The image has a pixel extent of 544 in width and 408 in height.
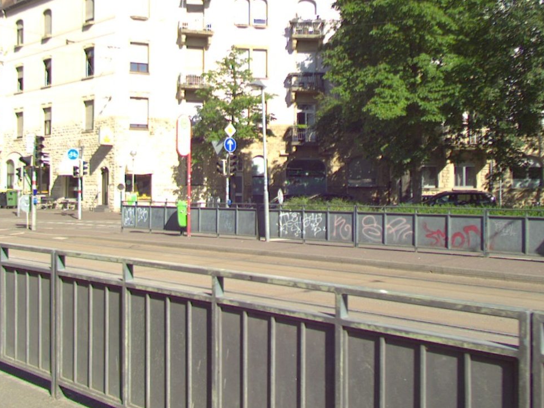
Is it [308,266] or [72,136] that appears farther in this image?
[72,136]

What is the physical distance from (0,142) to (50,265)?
35.9 metres

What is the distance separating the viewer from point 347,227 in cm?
1326

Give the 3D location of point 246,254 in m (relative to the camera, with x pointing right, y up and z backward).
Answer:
(-0.59, -1.10, -12.57)

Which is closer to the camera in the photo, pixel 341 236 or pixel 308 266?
pixel 308 266

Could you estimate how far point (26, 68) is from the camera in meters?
40.0

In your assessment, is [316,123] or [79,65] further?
[79,65]

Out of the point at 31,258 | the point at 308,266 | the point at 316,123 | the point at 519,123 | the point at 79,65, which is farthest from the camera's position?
the point at 79,65

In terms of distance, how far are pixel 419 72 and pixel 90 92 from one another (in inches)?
855

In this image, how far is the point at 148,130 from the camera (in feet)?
114

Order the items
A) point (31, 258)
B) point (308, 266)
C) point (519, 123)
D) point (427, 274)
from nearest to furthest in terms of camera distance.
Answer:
1. point (427, 274)
2. point (308, 266)
3. point (31, 258)
4. point (519, 123)

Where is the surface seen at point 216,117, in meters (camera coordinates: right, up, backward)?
(-3.17, 4.73, -31.29)

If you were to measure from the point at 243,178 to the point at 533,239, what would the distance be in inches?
1059

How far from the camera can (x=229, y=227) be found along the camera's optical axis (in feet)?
50.2

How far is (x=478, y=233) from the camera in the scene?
11.5 meters

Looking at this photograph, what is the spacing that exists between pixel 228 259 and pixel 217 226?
3332mm

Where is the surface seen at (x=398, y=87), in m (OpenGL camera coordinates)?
(4.77, 4.35, -21.65)

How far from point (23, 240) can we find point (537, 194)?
31.2m

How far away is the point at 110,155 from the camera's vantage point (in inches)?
1348

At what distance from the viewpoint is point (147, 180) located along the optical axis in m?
39.9

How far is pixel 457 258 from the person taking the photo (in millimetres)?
11585

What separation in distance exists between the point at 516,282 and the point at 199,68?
2995 cm

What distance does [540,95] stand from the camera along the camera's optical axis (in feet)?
60.2
